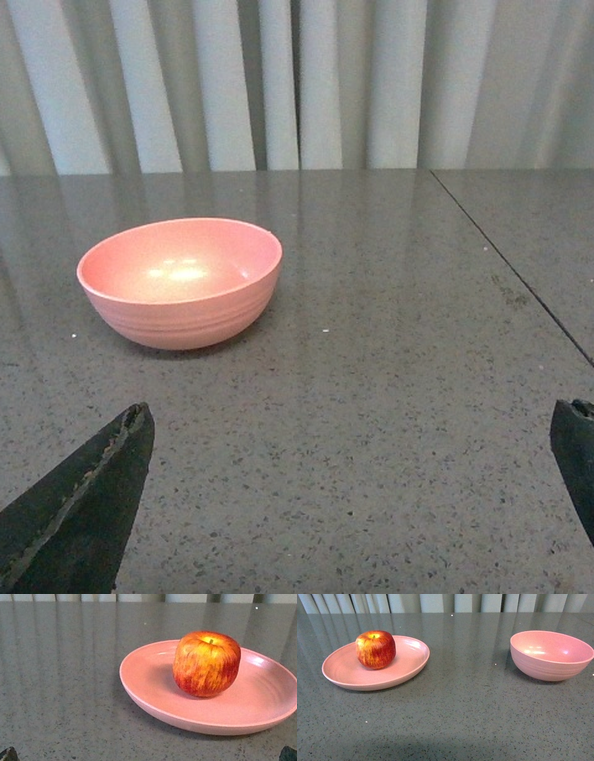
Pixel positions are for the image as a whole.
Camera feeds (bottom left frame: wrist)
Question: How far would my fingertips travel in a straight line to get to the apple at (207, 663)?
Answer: Roughly 225 millimeters.

